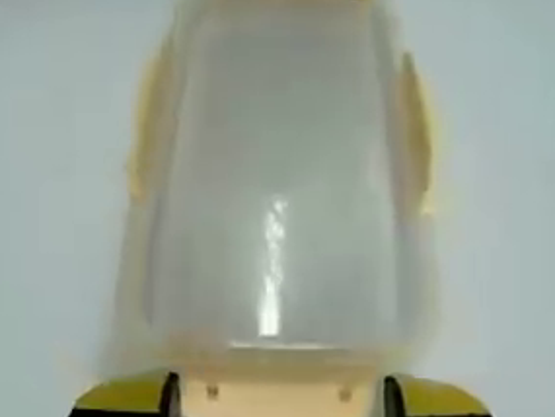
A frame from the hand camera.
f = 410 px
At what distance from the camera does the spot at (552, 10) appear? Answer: 9.1 in
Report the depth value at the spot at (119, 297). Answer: 5.5 in
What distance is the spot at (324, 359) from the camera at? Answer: 5.2 in
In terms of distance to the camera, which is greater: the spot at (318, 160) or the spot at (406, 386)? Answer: The spot at (318, 160)
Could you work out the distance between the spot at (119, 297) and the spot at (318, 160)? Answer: 3.6 in
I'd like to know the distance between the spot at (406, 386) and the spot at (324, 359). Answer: 1.4 in
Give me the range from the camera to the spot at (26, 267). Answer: 5.5 in
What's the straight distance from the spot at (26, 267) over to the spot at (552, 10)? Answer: 14.2 in
